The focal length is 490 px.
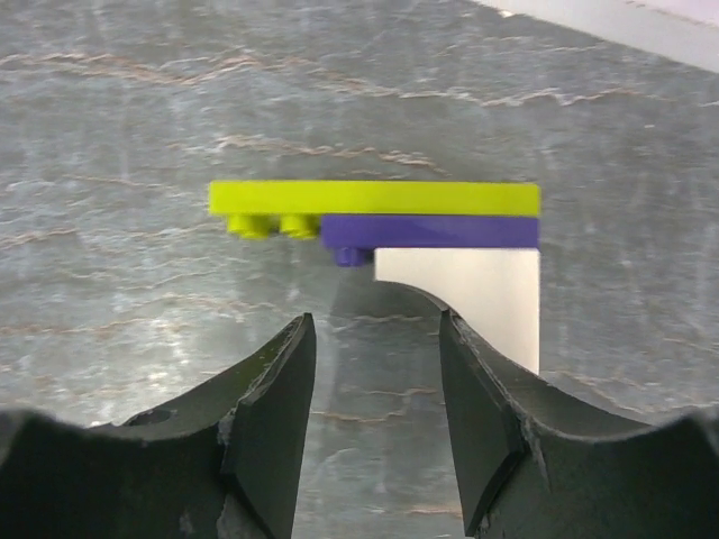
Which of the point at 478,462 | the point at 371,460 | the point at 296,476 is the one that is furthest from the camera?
the point at 371,460

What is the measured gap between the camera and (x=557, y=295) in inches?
6.71

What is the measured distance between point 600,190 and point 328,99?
0.338 ft

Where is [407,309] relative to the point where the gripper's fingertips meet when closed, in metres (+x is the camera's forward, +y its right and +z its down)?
(0.021, 0.012, -0.003)

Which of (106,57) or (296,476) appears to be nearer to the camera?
(296,476)

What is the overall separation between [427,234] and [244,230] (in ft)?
0.18

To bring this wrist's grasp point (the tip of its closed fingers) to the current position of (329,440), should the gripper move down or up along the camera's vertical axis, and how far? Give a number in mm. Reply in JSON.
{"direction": "down", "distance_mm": 42}

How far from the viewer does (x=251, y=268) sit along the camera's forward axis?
0.561 feet

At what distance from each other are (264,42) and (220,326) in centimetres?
10.1

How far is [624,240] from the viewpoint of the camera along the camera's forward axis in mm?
171

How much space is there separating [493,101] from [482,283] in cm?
7.1

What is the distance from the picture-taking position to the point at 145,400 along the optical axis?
0.557 feet

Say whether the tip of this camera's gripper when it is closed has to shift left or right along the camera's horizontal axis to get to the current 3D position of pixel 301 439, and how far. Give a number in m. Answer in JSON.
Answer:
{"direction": "left", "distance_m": 0.020}

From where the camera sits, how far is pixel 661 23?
0.17 meters

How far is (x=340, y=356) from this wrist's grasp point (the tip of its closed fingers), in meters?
0.03

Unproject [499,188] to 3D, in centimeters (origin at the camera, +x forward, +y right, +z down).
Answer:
(14.0, 4.1, -2.4)

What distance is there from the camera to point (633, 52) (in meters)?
0.17

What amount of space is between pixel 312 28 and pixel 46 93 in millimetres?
96

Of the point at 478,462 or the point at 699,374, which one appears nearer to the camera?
the point at 478,462

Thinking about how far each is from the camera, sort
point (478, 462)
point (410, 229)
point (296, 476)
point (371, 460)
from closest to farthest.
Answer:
point (478, 462)
point (296, 476)
point (410, 229)
point (371, 460)

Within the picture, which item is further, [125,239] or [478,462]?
[125,239]

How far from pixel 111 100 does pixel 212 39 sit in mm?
41

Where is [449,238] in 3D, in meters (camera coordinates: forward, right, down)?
(0.141, 0.026, -0.009)

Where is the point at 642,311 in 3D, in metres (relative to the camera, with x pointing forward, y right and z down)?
(0.170, 0.102, 0.015)

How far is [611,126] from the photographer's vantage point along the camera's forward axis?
0.17 m

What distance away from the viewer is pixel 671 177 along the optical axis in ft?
0.56

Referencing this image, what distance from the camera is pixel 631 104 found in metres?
0.17
